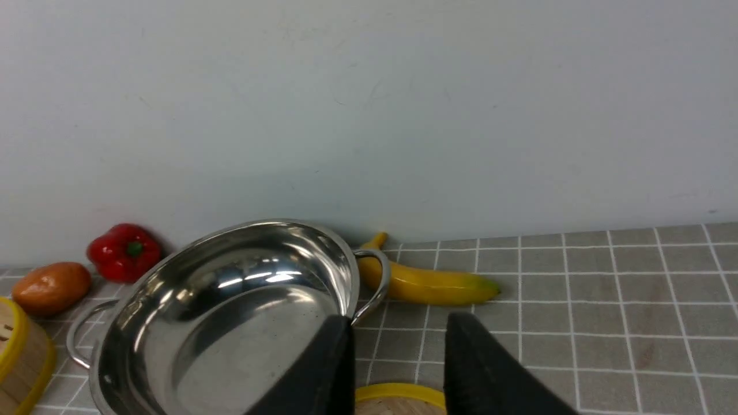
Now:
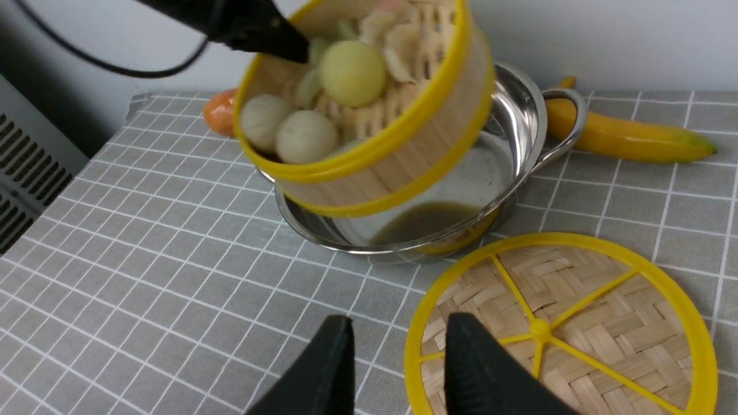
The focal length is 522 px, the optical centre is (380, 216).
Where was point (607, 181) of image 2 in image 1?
[420, 326]
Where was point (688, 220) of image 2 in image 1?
hidden
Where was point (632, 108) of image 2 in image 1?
[433, 257]
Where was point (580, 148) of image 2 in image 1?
[394, 298]
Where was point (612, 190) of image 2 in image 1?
[425, 334]
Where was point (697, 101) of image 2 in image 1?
[483, 247]
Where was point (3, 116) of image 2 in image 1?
out of view
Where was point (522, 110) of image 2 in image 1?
[338, 266]
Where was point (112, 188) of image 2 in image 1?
out of view
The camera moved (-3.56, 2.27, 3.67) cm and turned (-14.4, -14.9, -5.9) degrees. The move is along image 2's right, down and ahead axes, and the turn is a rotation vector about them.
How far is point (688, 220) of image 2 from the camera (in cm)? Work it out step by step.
In image 1: hidden, so can't triangulate
Estimated depth ~ 44.5 cm
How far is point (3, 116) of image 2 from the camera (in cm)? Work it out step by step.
In image 1: out of view, so can't triangulate
Estimated depth ~ 95.0 cm
